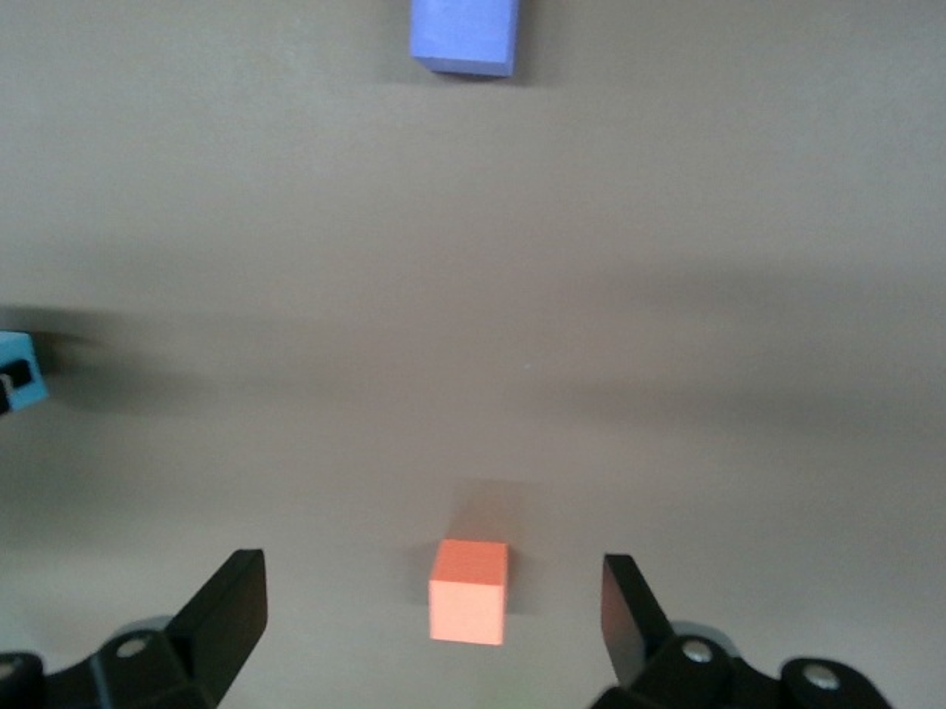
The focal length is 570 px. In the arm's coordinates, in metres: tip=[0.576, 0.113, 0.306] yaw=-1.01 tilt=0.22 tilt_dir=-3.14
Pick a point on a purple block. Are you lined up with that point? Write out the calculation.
Purple block: pixel (466, 36)
Spot straight below the gripper: (504, 316)
Gap right in the image ≈ -0.020 m
Gap up in the image ≈ 0.187 m
Image right, in the arm's axes = (cos(yaw), sin(yaw)) = (cos(-1.01), sin(-1.01)) = (0.532, -0.847)
Image up, in the arm's axes = (-sin(yaw), cos(yaw)) = (0.847, 0.532)
Move = gap right * image right + gap up * image up = -0.020 * (0.532, -0.847) + 0.187 * (0.847, 0.532) = (0.148, 0.116) m
Goal = tip + move = (0.576, 0.113) + (0.148, 0.116) = (0.724, 0.229) m
Distance to move = sqrt(0.148^2 + 0.116^2) = 0.188 m
Lined up (within 0.02 m)? 0.188 >= 0.02, so no
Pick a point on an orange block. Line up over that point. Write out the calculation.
Orange block: pixel (469, 593)
Spot straight below the gripper: (504, 316)
Gap right in the image ≈ -0.027 m
Gap up in the image ≈ -0.227 m
Image right, in the arm's axes = (cos(yaw), sin(yaw)) = (cos(-1.01), sin(-1.01)) = (0.532, -0.847)
Image up, in the arm's axes = (-sin(yaw), cos(yaw)) = (0.847, 0.532)
Move = gap right * image right + gap up * image up = -0.027 * (0.532, -0.847) + (-0.227) * (0.847, 0.532) = (-0.207, -0.098) m
Goal = tip + move = (0.576, 0.113) + (-0.207, -0.098) = (0.369, 0.015) m
Distance to move = sqrt((-0.207)^2 + (-0.098)^2) = 0.229 m
Lined up to begin with (within 0.02 m)? 0.229 >= 0.02, so no
